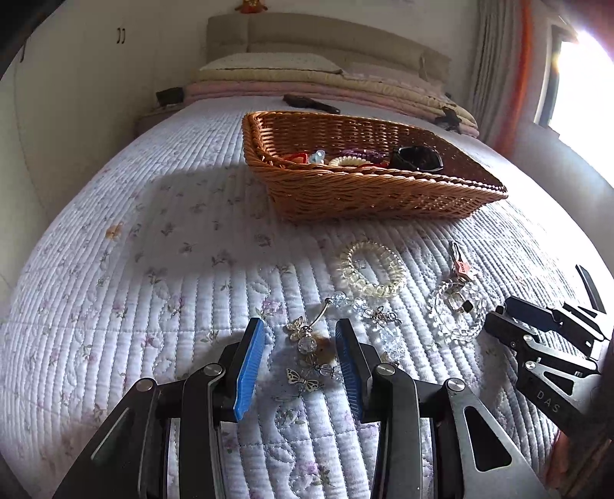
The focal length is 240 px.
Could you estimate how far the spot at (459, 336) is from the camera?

5.2 inches

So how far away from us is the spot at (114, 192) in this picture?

8.7 inches

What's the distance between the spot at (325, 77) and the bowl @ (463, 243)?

not in view

